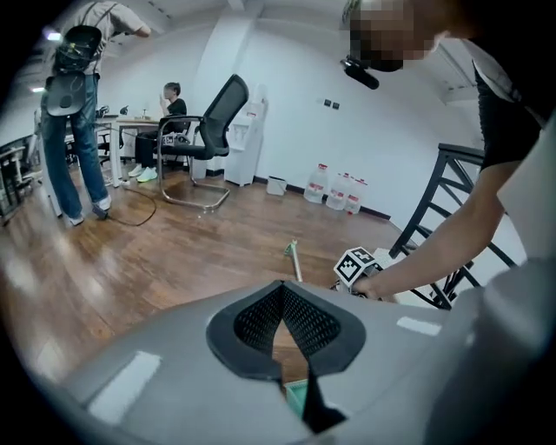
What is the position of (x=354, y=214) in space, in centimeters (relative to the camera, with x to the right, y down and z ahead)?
(105.1, -10.4, 169.8)

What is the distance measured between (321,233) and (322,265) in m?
0.360

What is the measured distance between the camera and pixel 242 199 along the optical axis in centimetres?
121.1

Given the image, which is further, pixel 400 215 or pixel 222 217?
pixel 400 215

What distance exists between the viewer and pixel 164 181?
115.7cm

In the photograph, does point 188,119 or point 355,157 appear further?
point 355,157

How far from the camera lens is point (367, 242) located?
3.547ft

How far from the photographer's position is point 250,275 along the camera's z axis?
551 millimetres

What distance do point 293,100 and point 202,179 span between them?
1.492 m

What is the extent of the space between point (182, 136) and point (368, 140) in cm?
207.1

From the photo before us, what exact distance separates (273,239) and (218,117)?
0.924 metres

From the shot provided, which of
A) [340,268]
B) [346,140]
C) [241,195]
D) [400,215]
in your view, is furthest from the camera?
[400,215]

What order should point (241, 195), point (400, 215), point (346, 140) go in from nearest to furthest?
1. point (241, 195)
2. point (346, 140)
3. point (400, 215)

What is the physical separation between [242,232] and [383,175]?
2085 mm

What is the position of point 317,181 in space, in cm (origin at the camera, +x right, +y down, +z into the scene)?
(47.2, -49.9, 154.4)

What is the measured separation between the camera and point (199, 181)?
1.365 m

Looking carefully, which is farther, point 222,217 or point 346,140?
point 346,140

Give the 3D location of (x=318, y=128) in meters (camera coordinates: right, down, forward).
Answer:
(0.496, -1.187, 1.421)

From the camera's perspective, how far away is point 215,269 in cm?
52.7

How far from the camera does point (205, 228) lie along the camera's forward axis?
740 millimetres

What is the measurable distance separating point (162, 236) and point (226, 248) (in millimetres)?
374

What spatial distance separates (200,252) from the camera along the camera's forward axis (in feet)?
1.904

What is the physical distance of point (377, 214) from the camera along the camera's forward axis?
1900 mm
